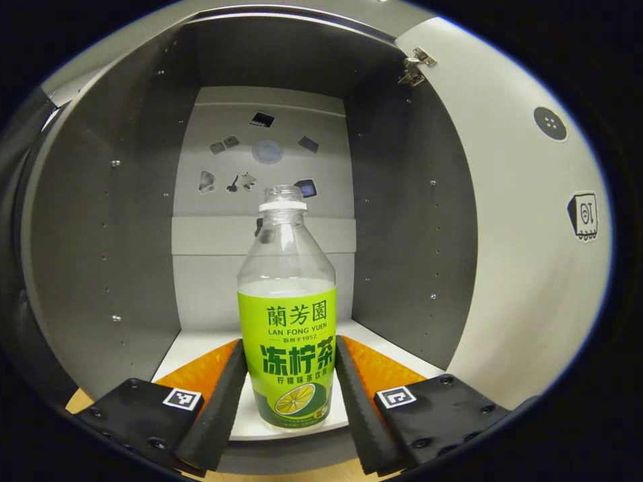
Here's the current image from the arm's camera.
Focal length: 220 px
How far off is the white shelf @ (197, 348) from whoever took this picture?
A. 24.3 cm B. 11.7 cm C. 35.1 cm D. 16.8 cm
A
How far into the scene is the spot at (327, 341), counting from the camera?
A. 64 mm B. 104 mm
B
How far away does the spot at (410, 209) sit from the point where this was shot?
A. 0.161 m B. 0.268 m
B
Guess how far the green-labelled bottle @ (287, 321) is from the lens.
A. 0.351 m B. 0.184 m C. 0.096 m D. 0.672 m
C
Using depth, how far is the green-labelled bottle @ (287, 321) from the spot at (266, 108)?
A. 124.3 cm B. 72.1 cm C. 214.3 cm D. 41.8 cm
D
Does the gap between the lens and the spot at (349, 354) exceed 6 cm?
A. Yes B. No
A
